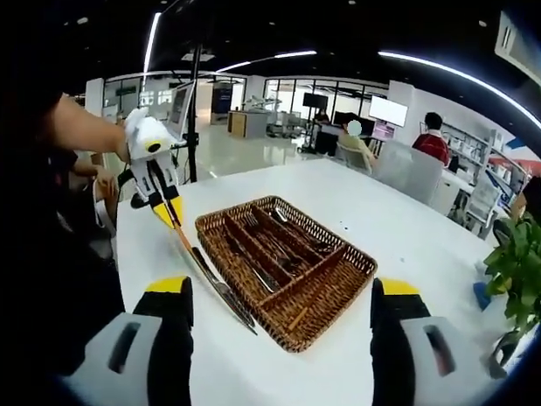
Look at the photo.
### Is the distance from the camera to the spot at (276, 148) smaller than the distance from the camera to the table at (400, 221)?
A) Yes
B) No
B

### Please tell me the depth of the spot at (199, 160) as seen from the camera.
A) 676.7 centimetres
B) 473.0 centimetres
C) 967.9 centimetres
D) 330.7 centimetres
D

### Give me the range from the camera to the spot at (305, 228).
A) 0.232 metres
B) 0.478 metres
B

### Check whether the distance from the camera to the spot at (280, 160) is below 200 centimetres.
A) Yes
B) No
B

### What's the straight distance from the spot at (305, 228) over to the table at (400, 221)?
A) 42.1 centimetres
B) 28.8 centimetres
A

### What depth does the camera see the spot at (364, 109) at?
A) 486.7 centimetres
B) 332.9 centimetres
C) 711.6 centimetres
A

